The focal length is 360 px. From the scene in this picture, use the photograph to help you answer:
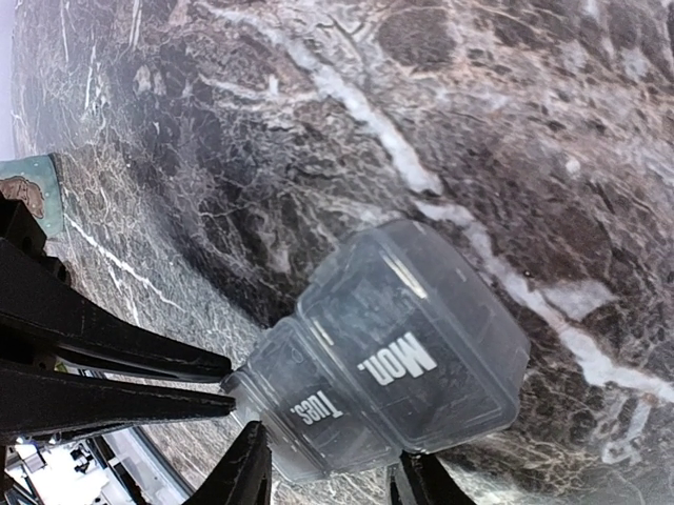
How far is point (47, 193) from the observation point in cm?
23.5

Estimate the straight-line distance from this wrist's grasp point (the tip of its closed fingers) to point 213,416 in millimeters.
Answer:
33

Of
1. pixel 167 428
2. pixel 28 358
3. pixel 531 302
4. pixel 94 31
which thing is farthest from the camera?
pixel 167 428

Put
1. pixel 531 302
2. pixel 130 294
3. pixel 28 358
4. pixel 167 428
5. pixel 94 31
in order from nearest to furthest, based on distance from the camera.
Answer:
pixel 531 302
pixel 28 358
pixel 94 31
pixel 130 294
pixel 167 428

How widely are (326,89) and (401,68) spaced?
0.061ft

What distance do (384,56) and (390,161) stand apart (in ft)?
0.073

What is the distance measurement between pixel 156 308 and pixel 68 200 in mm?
144

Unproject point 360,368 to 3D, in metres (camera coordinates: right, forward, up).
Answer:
(0.006, 0.062, -0.021)

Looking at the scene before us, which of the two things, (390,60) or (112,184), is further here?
(112,184)

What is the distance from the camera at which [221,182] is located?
4.19 inches

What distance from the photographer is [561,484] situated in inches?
2.62

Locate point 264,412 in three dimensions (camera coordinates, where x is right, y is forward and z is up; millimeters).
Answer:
(-16, 87, -42)

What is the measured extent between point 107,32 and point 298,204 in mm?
141

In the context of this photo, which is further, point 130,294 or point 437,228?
point 130,294

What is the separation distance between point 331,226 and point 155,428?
0.951 feet

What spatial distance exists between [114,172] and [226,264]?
0.095m

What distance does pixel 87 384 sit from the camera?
0.070 m

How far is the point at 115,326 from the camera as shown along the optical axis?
0.264 feet

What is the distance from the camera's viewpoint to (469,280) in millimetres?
63

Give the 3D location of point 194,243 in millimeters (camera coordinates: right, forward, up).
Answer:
(-49, 126, 3)

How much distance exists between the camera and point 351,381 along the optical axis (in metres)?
0.065

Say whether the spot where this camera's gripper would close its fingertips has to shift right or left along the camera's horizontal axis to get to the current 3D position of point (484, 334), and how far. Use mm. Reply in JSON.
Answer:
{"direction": "right", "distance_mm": 27}

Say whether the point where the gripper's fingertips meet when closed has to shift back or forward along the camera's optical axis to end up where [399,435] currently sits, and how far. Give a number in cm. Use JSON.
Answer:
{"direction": "back", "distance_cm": 3.1}

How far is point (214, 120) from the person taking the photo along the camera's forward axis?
0.100m

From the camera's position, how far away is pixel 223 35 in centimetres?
8.8

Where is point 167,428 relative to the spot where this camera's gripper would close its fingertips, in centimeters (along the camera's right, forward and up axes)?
(-12.5, 14.8, -8.6)

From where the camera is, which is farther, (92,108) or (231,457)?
(92,108)
